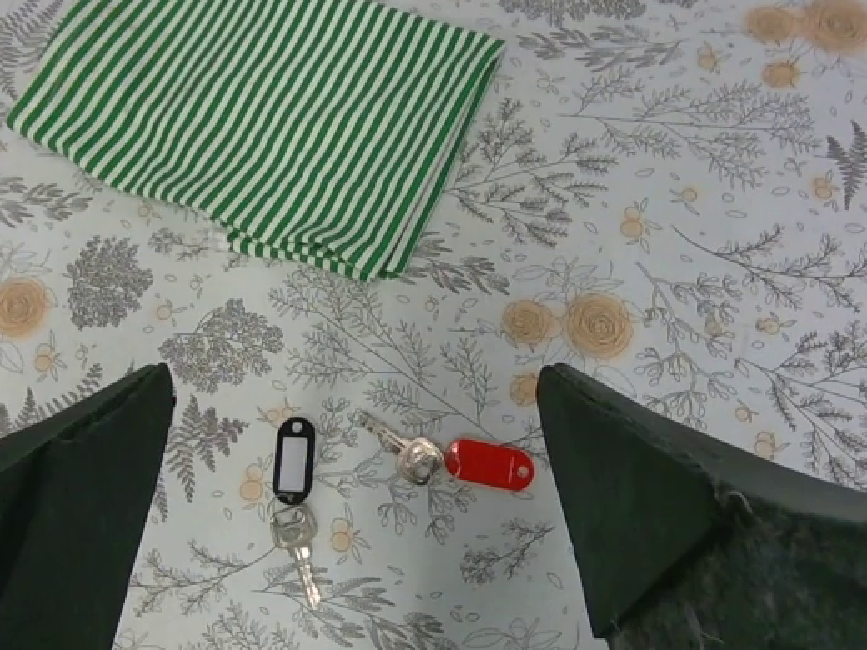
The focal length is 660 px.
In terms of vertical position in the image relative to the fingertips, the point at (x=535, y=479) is further down.
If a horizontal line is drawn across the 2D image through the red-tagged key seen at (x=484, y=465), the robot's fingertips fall above it.
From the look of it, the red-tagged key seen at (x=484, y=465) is 14.1 inches from the camera.
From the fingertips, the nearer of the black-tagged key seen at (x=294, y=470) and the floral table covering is the black-tagged key.
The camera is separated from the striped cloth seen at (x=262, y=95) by 17.1 inches.
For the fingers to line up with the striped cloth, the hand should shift 2.6 inches to the left.
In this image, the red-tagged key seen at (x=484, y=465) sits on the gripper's right.
